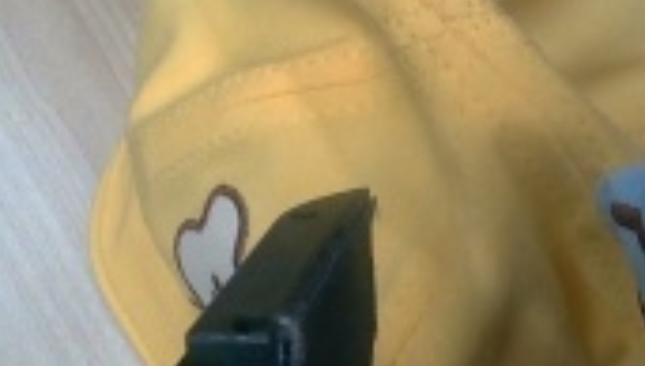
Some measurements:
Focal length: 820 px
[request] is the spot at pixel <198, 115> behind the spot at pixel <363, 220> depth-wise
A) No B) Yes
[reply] B
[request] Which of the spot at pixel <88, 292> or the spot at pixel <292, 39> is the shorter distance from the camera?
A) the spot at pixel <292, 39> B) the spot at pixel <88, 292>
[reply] A
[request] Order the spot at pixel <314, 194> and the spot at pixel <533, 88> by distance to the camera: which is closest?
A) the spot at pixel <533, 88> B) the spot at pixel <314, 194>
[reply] A
